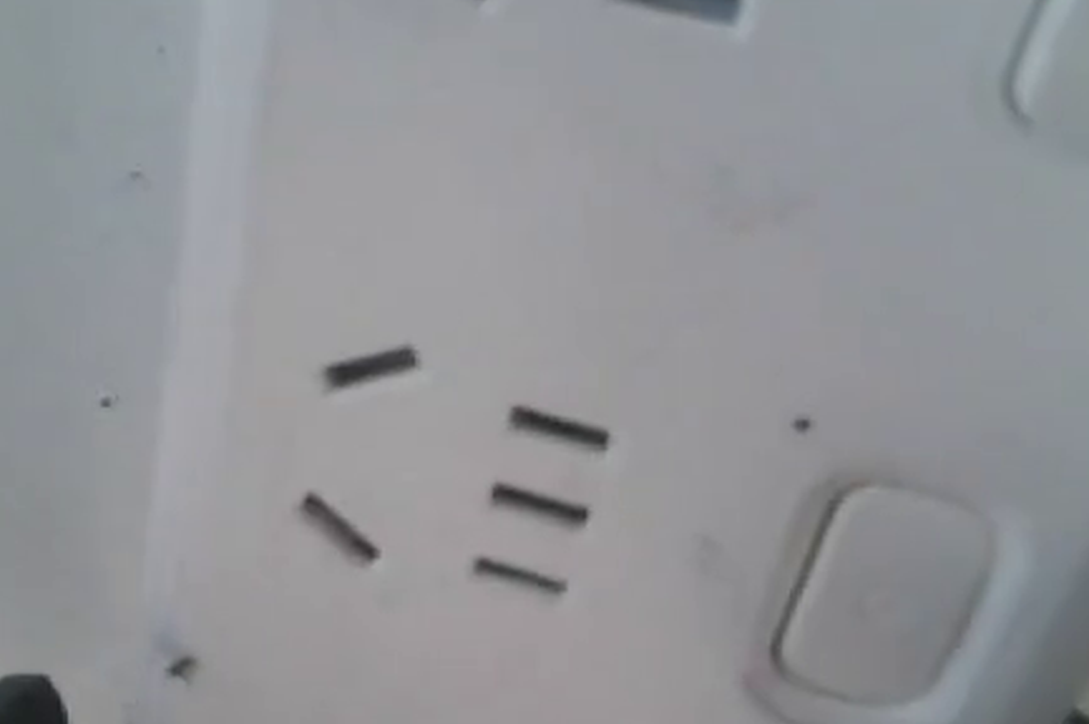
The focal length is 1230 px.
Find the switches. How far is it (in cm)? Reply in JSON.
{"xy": [884, 597], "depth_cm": 8.5}
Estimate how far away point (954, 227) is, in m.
0.074
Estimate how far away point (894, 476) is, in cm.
8.1
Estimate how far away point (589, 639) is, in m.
0.091
